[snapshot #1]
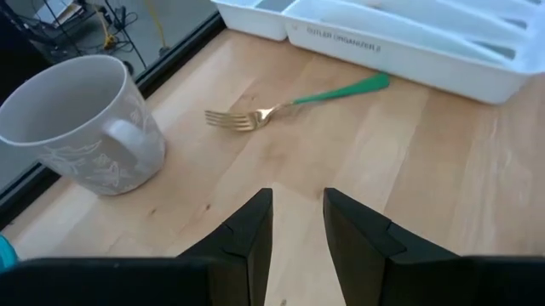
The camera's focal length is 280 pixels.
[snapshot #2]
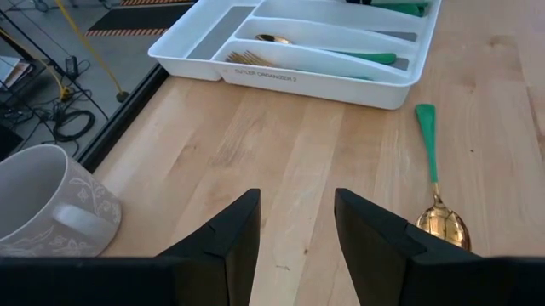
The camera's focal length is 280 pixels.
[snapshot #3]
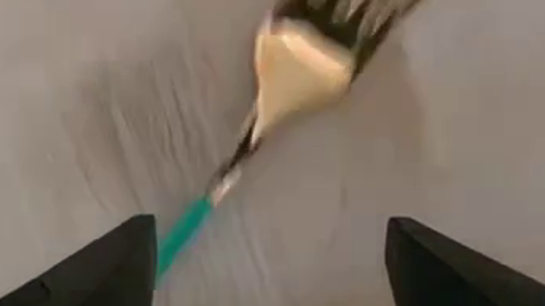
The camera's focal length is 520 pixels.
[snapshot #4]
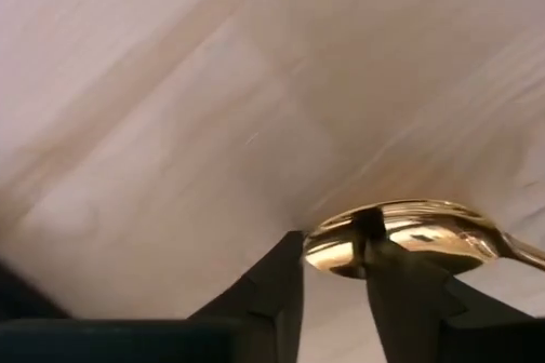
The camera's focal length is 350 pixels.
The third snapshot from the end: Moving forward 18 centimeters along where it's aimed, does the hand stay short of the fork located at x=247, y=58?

Yes

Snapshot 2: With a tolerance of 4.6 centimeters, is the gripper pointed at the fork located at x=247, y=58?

No

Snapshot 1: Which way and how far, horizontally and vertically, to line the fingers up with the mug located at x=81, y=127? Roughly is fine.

Move 14 centimeters left and 1 centimeter up.

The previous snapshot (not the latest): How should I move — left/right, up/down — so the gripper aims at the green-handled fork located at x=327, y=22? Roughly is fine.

That's 1 centimeter right and 4 centimeters up.

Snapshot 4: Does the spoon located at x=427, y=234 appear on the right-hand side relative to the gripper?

Yes

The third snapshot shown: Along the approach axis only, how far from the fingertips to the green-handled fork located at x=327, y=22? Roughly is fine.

3 centimeters.

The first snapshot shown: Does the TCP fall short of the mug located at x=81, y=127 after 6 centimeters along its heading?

Yes

